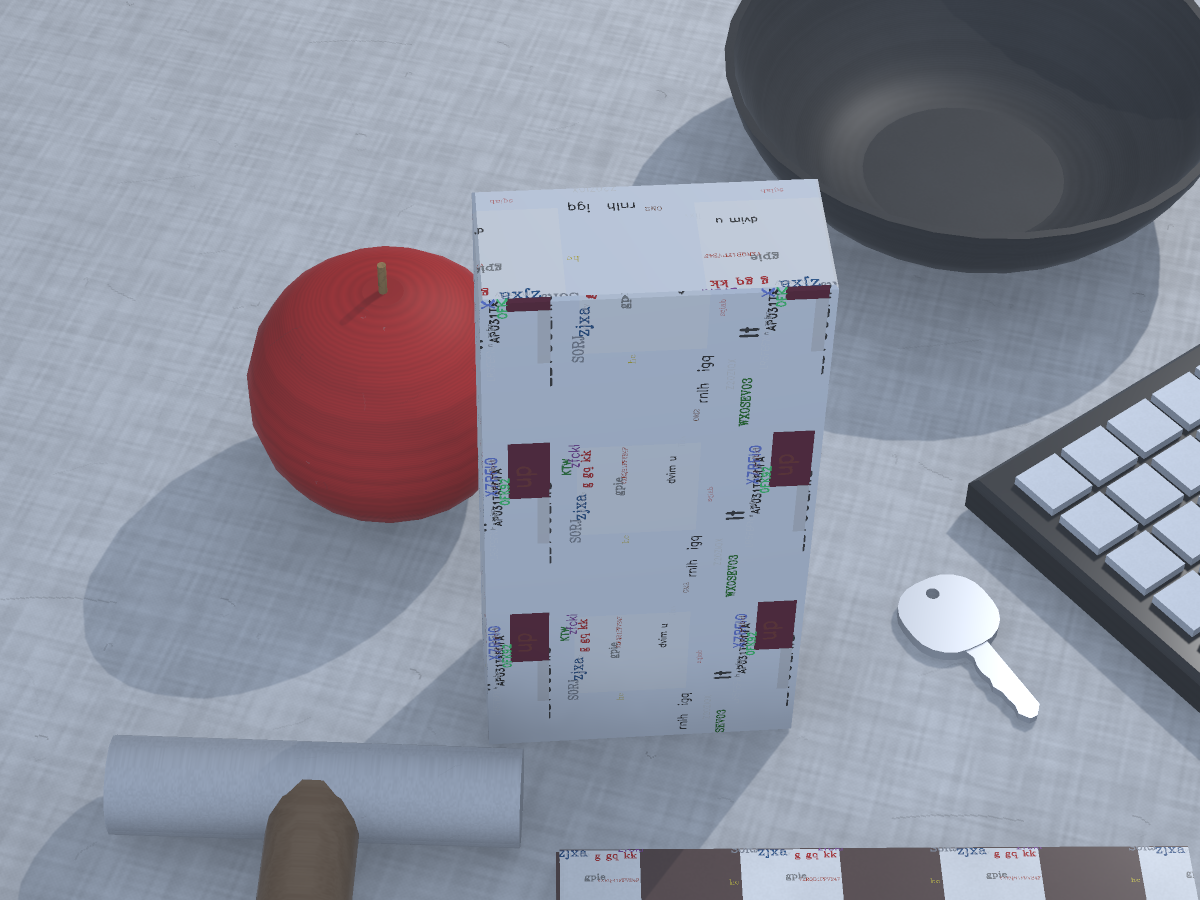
- How far apart, point to point, are the hammer seen at (313, 800) and pixel (1107, 456), in cm? A rough figure will do.
= 26
- Is the box seen at (648, 452) farther from the camera than the bowl seen at (975, 120), or is it the other way around?
= bowl
- depth of pixel (1107, 456)
(in cm) A rough figure will do.
= 83
- which of pixel (972, 393) and the hammer seen at (313, 800) does the camera see from farther away
= pixel (972, 393)
- How long would a straight line from the bowl seen at (975, 120) to the key seen at (962, 633) be, in cm? A rough figure will do.
= 23
- Is the key seen at (962, 633) more distant from the camera than 33 centimeters? Yes or no?
= Yes
- Quick one: depth of pixel (904, 802), in cm? A rough figure will do.
= 77
- So how far away from us is pixel (1117, 380) in this picture, in cm? A rough figure will do.
= 88
